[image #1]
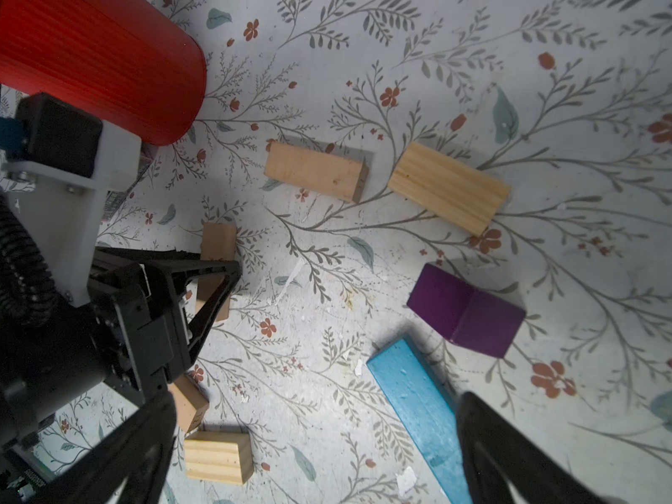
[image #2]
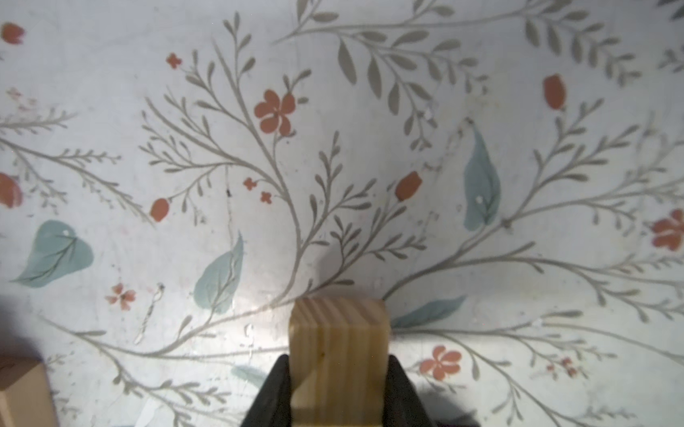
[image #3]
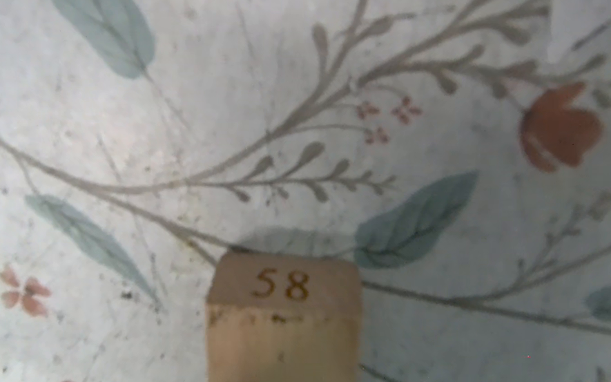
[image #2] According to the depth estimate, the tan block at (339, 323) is 7.7 centimetres from the camera.
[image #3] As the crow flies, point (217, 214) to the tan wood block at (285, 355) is 2.5 centimetres.
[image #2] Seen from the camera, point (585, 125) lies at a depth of 8.6 centimetres.
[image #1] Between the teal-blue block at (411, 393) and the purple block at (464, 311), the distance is 5.9 centimetres.
